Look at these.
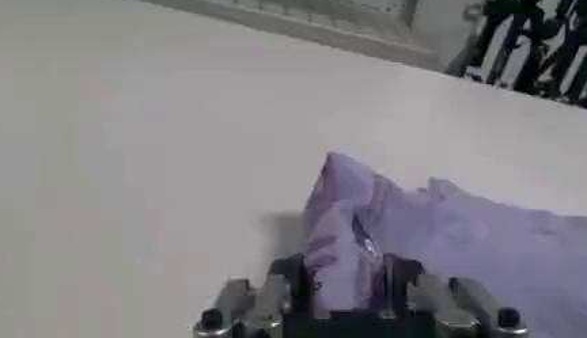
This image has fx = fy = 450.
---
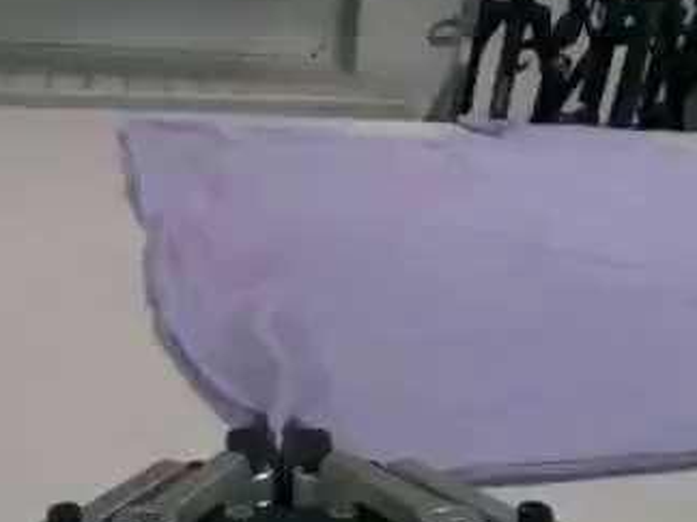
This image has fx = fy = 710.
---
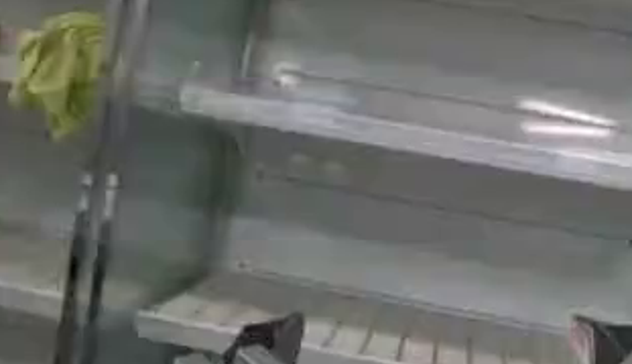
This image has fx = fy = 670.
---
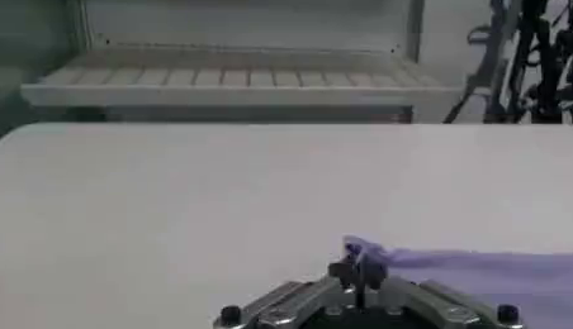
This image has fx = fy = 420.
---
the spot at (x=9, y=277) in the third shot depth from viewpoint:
119.4 cm
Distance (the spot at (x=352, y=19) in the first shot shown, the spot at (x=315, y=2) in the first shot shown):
13.3 cm
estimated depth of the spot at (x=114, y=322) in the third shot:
108.2 cm
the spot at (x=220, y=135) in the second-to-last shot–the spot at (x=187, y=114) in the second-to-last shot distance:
18.5 cm
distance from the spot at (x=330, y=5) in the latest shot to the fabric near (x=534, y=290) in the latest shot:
105.7 cm
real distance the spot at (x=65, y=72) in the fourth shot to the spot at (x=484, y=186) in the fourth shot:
89.8 cm
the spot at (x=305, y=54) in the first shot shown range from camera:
56.7 cm
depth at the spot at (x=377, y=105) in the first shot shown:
47.7 cm
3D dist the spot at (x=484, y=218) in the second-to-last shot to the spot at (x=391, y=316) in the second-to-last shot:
28.0 cm
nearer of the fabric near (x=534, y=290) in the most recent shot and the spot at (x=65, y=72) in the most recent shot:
The fabric near (x=534, y=290) in the most recent shot
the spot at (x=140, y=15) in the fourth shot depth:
114.7 cm
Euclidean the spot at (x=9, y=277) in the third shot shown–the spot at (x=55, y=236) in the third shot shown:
33.0 cm
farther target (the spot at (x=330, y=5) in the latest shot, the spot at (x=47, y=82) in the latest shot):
The spot at (x=330, y=5) in the latest shot
